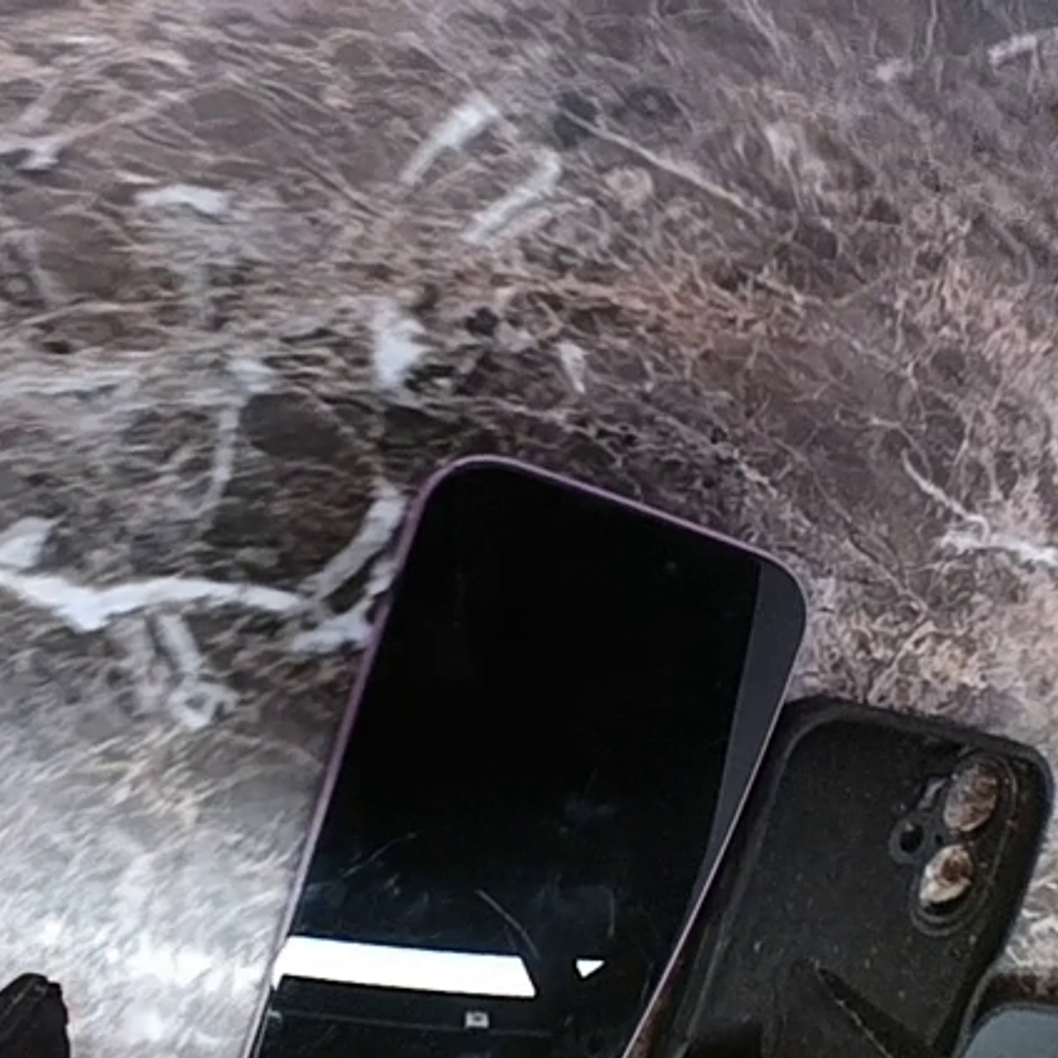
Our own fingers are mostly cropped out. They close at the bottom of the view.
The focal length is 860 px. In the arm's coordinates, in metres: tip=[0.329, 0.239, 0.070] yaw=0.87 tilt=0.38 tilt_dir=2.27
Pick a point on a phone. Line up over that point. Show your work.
Phone: pixel (562, 712)
Where the gripper would land: (406, 885)
Offset right in the picture: about 0.025 m
Offset up in the picture: about 0.030 m
Picture right, in the arm's axes = (cos(yaw), sin(yaw)) = (cos(0.87), sin(0.87)) = (0.645, 0.764)
Picture up, in the arm's axes = (-sin(yaw), cos(yaw)) = (-0.764, 0.645)
Move = offset right * picture right + offset up * picture up = 0.025 * (0.645, 0.764) + 0.030 * (-0.764, 0.645) = (-0.007, 0.038) m
New position = tip + move = (0.329, 0.239) + (-0.007, 0.038) = (0.322, 0.277) m
Length of the move = sqrt((-0.007)^2 + 0.038^2) = 0.039 m
Lined up to begin with (within 0.02 m)? 0.039 >= 0.02, so no
